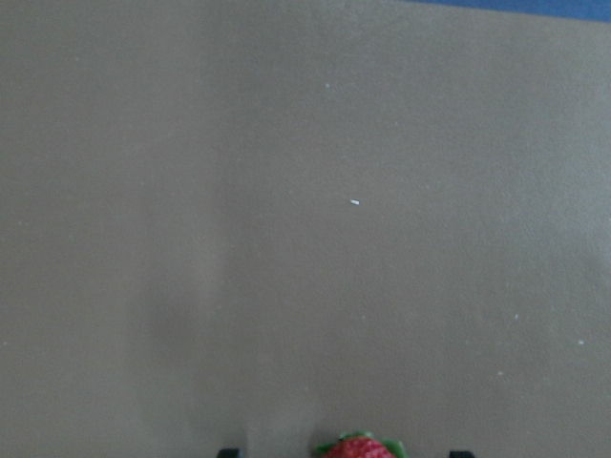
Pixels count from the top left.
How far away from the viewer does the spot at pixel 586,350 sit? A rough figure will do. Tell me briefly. Around 0.15 meters.
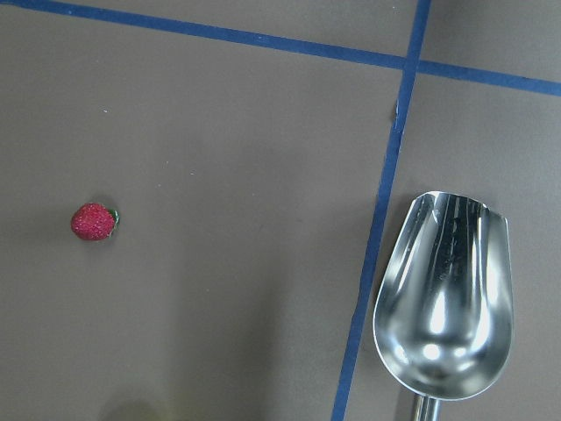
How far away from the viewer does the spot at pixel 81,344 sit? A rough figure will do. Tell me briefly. Around 0.35 meters.
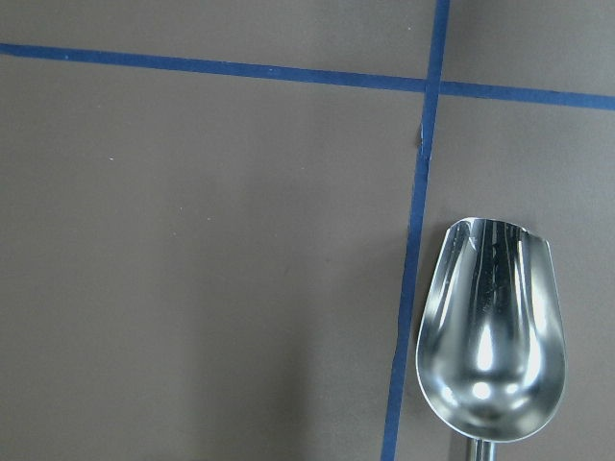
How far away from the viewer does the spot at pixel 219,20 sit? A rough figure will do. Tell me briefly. Around 0.34 meters.
